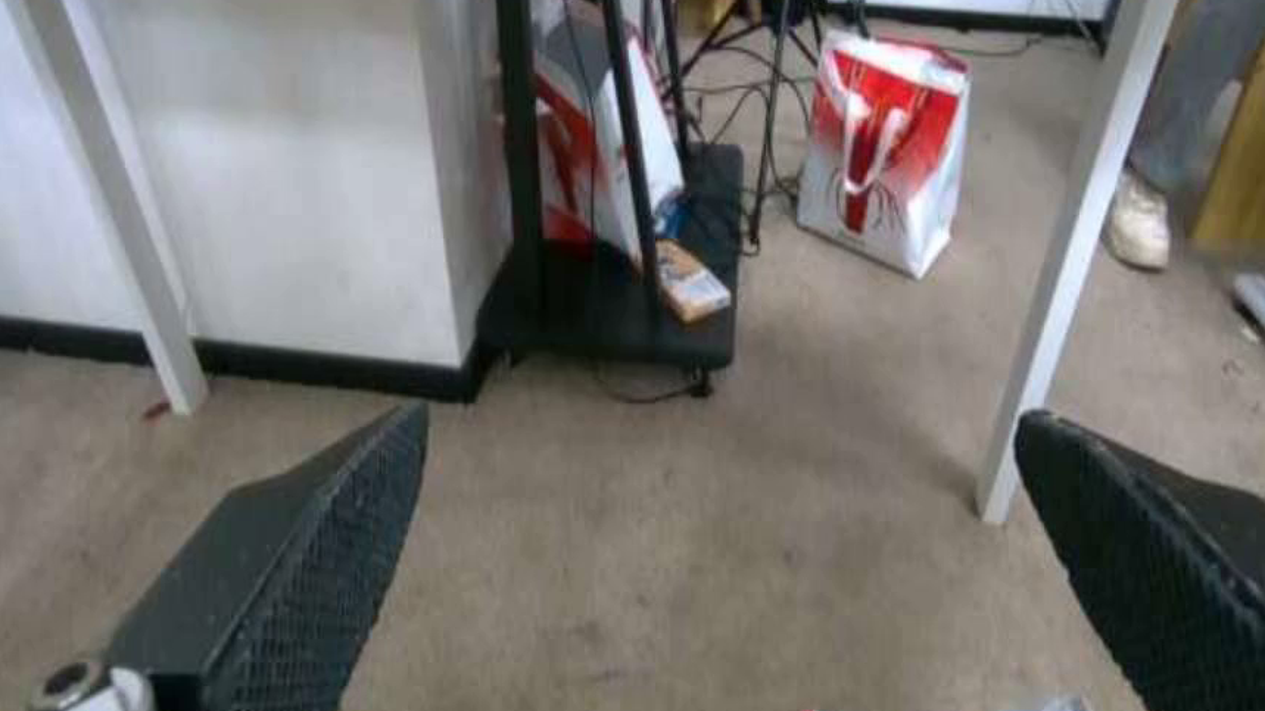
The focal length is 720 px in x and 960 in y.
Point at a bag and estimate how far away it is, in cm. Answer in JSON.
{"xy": [884, 165], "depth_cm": 137.1}
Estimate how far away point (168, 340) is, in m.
1.063
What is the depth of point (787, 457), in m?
1.080
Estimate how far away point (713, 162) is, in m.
1.568
